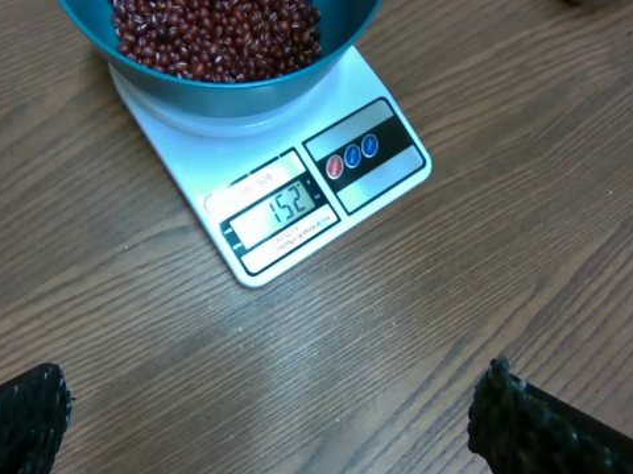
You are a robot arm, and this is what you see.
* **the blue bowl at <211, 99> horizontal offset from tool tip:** left 3.1 centimeters
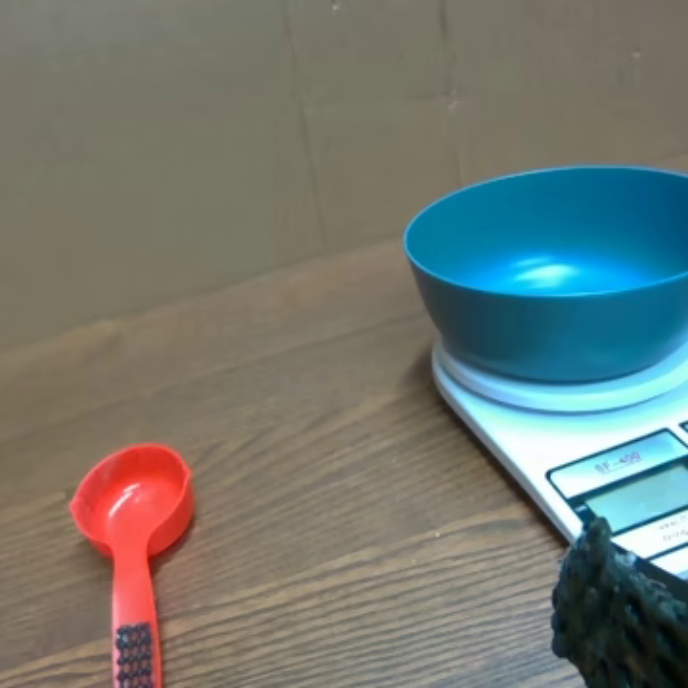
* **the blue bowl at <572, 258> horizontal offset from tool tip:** right 19.1 centimeters
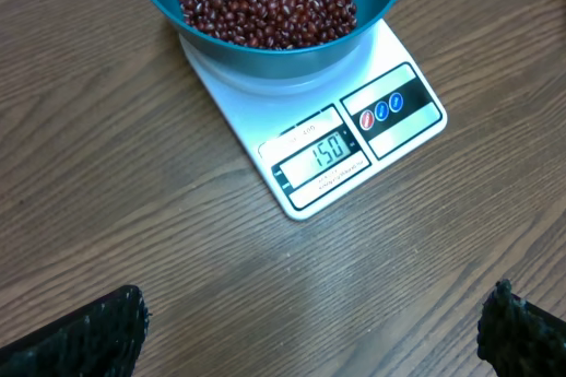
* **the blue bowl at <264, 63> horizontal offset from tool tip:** left 3.2 centimeters
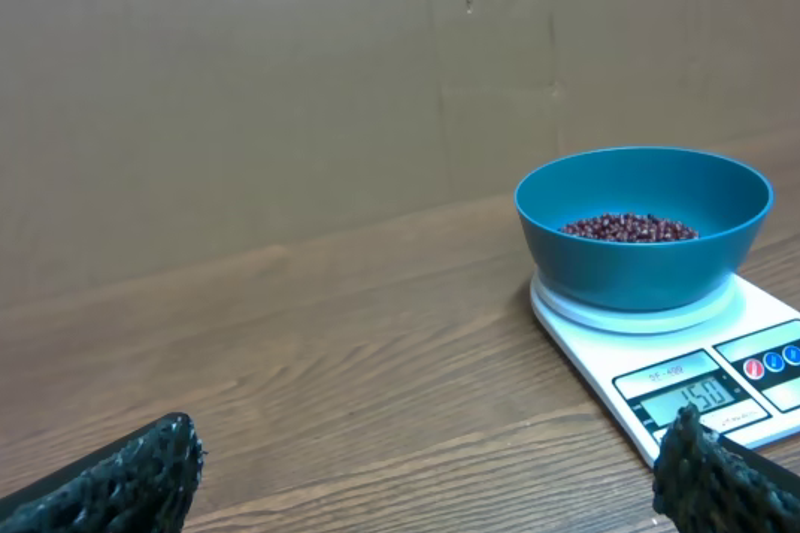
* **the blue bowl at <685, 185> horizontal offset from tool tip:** right 19.9 centimeters
